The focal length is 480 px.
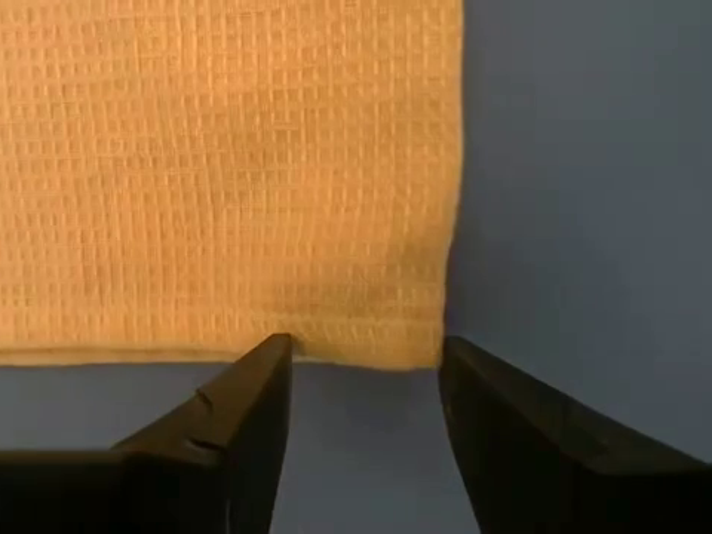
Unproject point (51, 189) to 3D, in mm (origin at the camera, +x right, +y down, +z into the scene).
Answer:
(-79, -20, 119)

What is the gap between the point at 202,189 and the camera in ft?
0.386

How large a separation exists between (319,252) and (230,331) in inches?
1.24

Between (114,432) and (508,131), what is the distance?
5.26 inches

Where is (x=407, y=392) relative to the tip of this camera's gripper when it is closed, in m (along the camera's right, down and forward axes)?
(0.010, 0.014, 0.017)

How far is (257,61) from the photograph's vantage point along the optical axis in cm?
11.0

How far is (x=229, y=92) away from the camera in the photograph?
0.366 ft

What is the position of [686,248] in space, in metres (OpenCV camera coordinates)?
(0.075, -0.004, 0.114)

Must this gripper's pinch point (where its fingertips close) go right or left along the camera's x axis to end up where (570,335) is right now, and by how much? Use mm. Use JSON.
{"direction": "right", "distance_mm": 49}

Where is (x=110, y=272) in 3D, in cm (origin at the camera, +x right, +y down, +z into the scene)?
(-6.5, 0.1, 12.2)

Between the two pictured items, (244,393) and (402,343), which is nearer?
(244,393)

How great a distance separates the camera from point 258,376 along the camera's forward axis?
79 mm

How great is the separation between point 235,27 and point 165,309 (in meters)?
0.072

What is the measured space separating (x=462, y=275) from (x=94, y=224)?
9.5 cm

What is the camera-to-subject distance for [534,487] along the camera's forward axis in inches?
2.73

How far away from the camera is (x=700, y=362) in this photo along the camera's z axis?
0.119 metres

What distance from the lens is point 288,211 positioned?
4.61 inches

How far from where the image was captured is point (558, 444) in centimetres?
6.4

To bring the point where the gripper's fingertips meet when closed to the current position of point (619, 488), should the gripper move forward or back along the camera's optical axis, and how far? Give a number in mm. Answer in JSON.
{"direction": "back", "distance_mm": 56}

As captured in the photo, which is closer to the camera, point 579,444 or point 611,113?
point 579,444

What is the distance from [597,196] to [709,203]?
0.024 metres

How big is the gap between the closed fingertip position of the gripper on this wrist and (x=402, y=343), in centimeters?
1.3

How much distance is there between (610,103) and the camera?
0.109 m

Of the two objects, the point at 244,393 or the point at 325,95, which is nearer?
the point at 244,393
